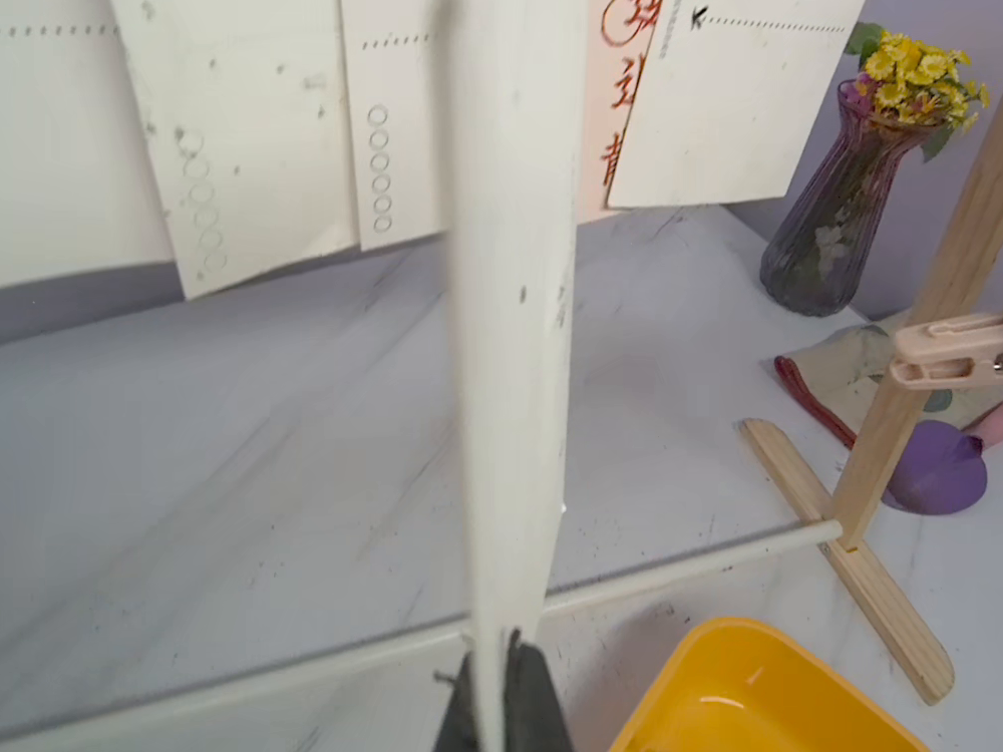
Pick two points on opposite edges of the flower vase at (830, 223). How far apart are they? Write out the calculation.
Actual size ≈ 20.4 cm
Opposite edges: (789, 308), (883, 117)
Size in pixels = √((883 − 789)² + (308 − 117)²) = 213 px
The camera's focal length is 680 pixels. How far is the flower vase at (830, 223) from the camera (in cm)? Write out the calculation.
Depth = focal length × actual size ÷ size in pixels = 680 × 20.4 ÷ 213 = 65.1 cm
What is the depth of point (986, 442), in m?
0.599
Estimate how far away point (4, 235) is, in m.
0.182
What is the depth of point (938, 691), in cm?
43.7
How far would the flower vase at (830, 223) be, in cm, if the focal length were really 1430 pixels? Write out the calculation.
Depth = focal length × actual size ÷ size in pixels = 1430 × 20.4 ÷ 213 = 137.0 cm
